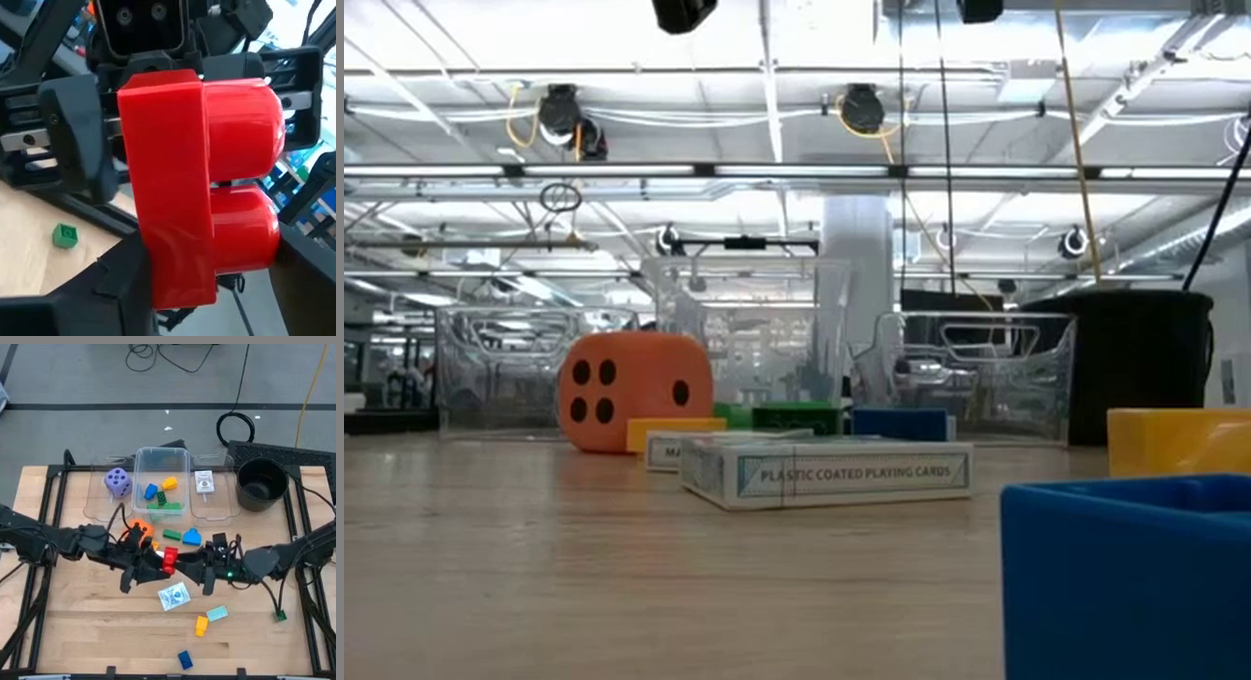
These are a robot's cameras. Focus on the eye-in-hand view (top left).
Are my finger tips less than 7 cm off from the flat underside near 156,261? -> yes
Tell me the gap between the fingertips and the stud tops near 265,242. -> about 2.5 cm
